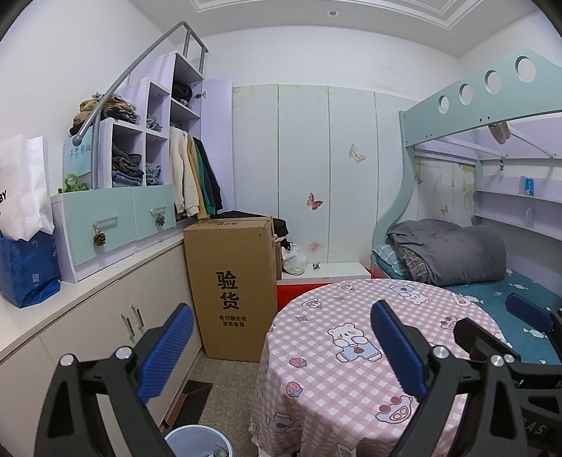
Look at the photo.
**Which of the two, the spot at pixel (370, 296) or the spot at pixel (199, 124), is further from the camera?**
spot at pixel (199, 124)

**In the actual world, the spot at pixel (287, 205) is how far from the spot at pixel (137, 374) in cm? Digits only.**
173

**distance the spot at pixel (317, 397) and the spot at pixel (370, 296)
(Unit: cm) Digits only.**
38

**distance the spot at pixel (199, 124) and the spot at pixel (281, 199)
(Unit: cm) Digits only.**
89

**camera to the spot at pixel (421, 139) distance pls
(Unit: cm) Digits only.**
133

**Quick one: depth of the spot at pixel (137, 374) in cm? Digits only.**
6

